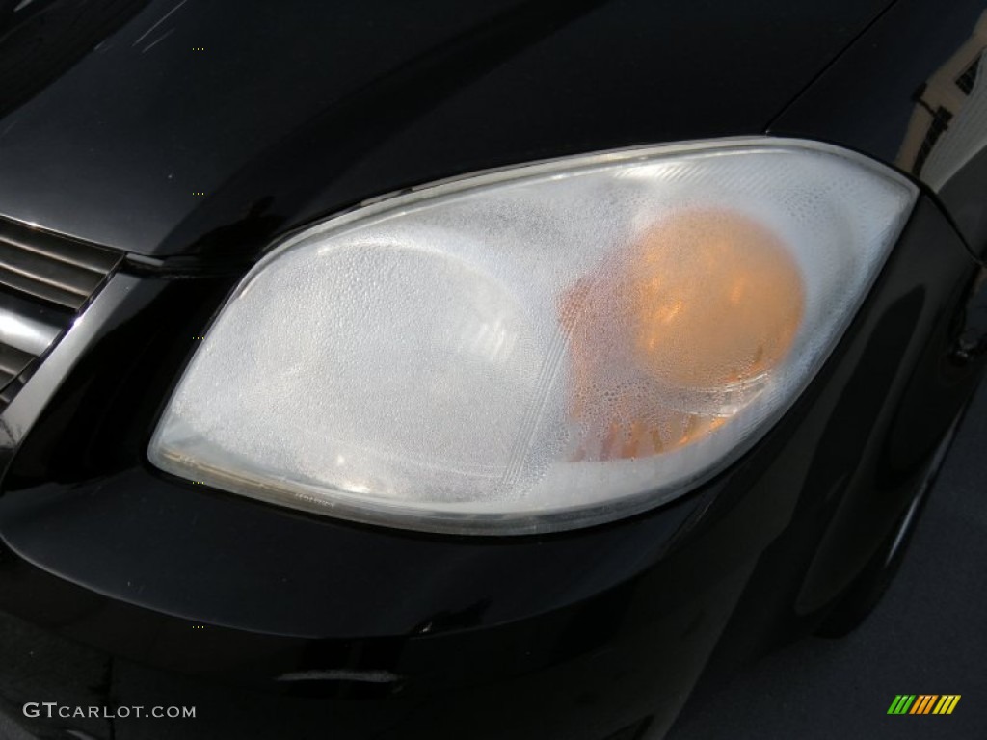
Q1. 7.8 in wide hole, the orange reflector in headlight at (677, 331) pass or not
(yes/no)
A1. Yes

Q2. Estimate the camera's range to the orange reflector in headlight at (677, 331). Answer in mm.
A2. Maybe 992 mm.

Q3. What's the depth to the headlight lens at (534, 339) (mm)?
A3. I'd say 985 mm.

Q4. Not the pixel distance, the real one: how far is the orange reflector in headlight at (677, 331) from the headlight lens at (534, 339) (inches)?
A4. approx 3.1 in

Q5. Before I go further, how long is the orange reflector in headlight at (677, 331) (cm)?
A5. It's 16.2 cm long.

